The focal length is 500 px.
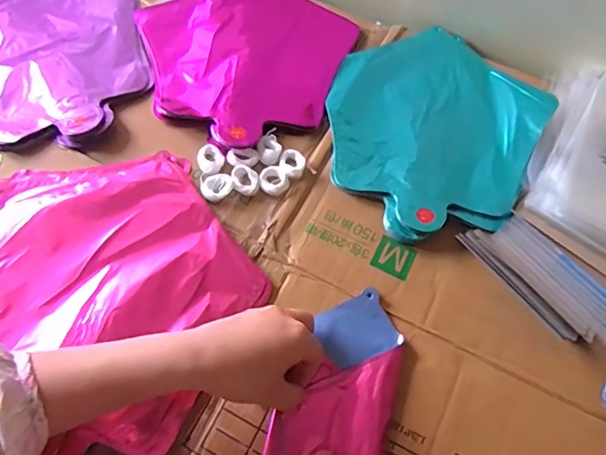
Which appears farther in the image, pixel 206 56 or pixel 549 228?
pixel 206 56

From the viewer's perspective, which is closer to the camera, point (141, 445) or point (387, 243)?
point (141, 445)

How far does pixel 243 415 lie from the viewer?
387 mm

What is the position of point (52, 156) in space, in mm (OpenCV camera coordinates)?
(-248, -71, 477)

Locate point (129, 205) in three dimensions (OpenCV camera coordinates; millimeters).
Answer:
(-160, -21, 446)

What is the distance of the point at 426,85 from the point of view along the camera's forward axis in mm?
541

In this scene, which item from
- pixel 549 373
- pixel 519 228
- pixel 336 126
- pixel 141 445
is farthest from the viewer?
pixel 336 126

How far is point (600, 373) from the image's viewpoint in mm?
412

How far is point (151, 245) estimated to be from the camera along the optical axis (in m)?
0.430

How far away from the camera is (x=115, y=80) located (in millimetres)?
516

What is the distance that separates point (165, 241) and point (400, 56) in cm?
33.8

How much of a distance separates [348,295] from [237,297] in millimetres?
95

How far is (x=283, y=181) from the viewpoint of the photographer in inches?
18.70

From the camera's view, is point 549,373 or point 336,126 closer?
point 549,373

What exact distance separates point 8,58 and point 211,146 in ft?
0.847

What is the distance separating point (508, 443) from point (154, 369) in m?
0.271

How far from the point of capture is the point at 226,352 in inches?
12.44

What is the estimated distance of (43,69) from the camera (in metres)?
0.512

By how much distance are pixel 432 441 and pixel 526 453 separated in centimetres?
7.0

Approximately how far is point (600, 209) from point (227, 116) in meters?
0.354

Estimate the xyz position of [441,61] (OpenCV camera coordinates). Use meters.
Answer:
(0.152, -0.186, 0.561)

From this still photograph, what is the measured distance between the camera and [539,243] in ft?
1.488

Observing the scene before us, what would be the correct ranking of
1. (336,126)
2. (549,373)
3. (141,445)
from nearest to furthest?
1. (141,445)
2. (549,373)
3. (336,126)
